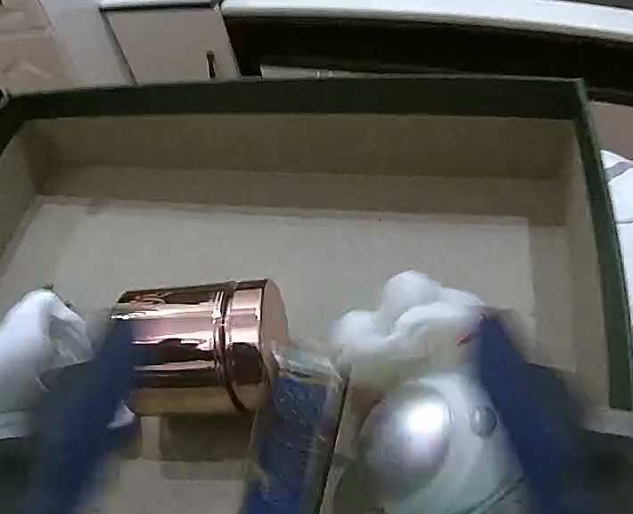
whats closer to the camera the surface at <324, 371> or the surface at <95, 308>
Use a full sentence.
In the depth comparison of the surface at <324, 371> and the surface at <95, 308>, the closer one is the surface at <324, 371>.
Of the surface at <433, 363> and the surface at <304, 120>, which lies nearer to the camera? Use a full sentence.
Between the surface at <433, 363> and the surface at <304, 120>, the one that comes first in depth is the surface at <433, 363>.
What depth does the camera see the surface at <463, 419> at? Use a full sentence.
The depth of the surface at <463, 419> is 13.9 cm.
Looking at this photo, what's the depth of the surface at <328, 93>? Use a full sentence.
The camera is separated from the surface at <328, 93> by 21.6 cm.
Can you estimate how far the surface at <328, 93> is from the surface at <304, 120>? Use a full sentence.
Measured in 3D, the distance from the surface at <304, 120> to the surface at <328, 93> is 1.8 cm.
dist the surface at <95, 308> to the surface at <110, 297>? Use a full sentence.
The Euclidean distance from the surface at <95, 308> to the surface at <110, 297> measures 0.9 cm.
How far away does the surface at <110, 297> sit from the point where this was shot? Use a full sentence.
In camera coordinates, the surface at <110, 297> has a depth of 23.3 cm.
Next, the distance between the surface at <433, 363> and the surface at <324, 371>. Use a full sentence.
The estimated distance from the surface at <324, 371> to the surface at <433, 363> is 3.0 cm.
